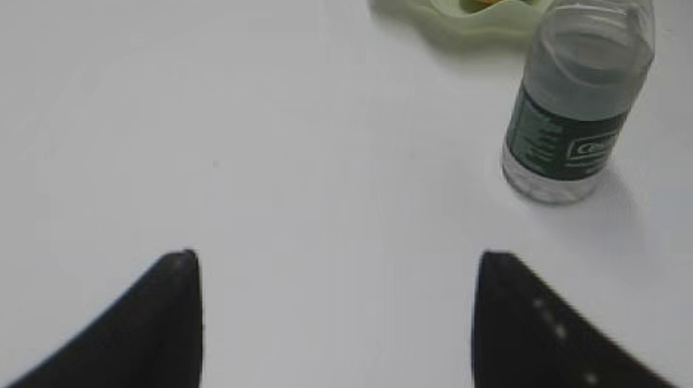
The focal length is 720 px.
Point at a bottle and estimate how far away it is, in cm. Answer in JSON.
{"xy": [590, 58], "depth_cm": 35.1}
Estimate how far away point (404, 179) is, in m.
0.44
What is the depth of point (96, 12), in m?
0.55
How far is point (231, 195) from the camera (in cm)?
43.4
